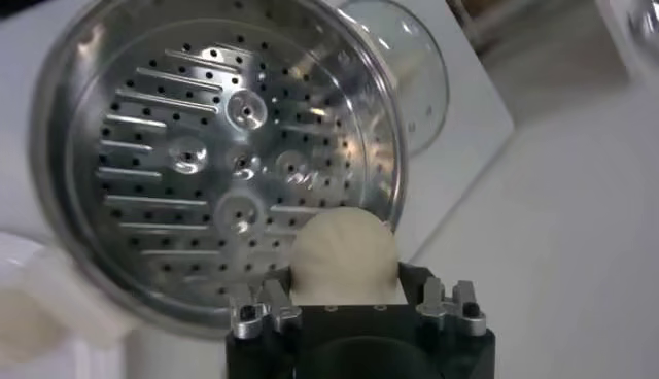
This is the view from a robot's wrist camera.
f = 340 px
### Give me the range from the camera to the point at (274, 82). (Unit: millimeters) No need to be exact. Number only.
359

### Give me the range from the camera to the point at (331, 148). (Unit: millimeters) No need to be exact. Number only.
378

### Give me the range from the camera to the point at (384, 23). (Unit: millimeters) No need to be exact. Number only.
598

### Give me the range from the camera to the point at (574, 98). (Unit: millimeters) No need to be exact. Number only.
691

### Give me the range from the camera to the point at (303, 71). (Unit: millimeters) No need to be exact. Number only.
371

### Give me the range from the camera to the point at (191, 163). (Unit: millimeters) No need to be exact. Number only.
318

